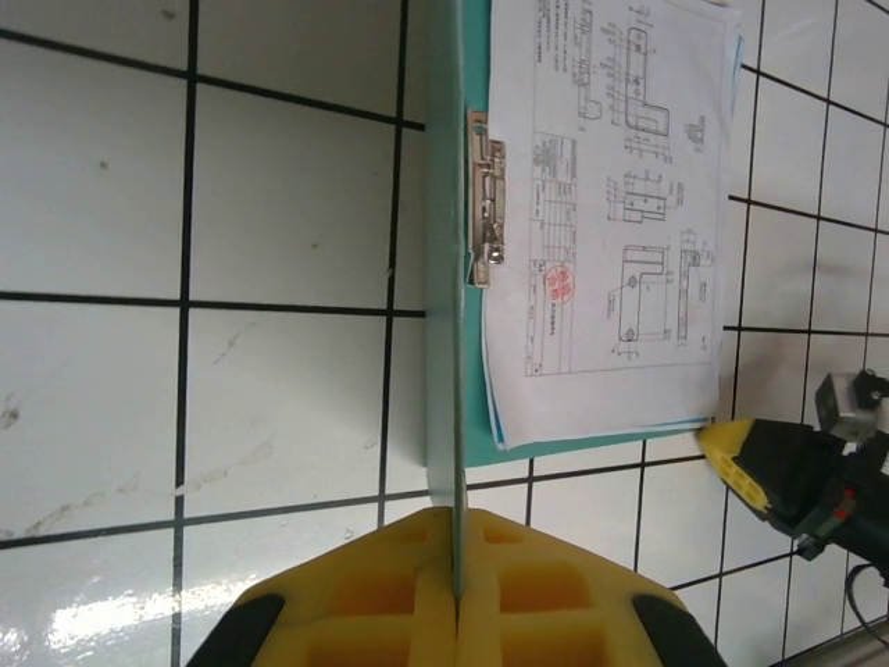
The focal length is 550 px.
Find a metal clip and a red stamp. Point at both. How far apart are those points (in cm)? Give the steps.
Metal clip: pixel (486, 152), depth ≈ 30.7 cm
Red stamp: pixel (560, 278), depth ≈ 34.1 cm
Gap across the image ≈ 8.3 cm
Depth gap = 34.1 - 30.7 = 3.4 cm
Total distance = √(gap across the image² + depth gap²) = √(8.3² + 3.4²) = 9.0 cm
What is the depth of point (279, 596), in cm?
6.4
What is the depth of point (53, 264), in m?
0.219
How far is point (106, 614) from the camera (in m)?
0.236
